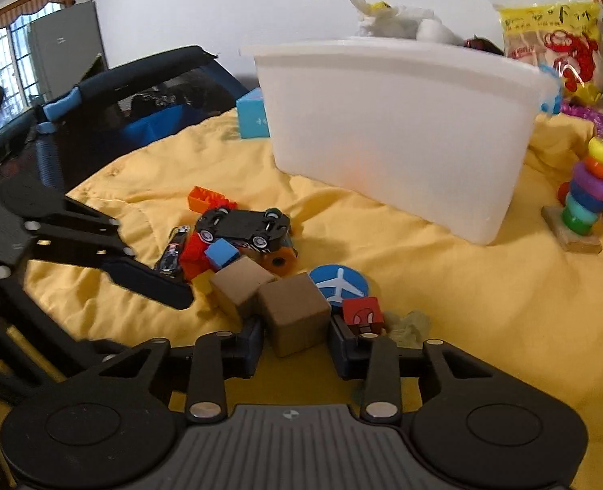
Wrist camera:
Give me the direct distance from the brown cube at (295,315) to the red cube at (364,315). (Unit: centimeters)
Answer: roughly 4.0 centimeters
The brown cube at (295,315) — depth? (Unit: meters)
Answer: Approximately 0.121 meters.
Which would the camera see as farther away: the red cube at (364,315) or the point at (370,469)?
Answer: The red cube at (364,315) lies farther out.
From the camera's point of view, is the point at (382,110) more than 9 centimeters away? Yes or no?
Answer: yes
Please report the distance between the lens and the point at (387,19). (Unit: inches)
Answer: Somewhere near 18.6 inches.
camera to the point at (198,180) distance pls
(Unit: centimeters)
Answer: The point at (198,180) sits about 30.3 centimeters away.
